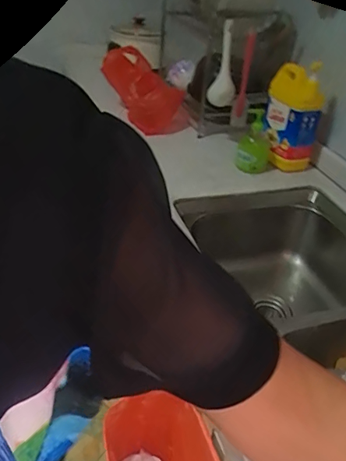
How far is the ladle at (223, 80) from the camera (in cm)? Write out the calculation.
Edges: (233, 20), (212, 105)
Real size ~ 23.1 cm
Size in the image = sqrt((233 - 212)**2 + (105 - 20)**2) = 88 px
Focal length ~ 440 px
Distance from the camera = focal length * real size / size in the image = 440 * 23.1 / 88 = 115.5 cm
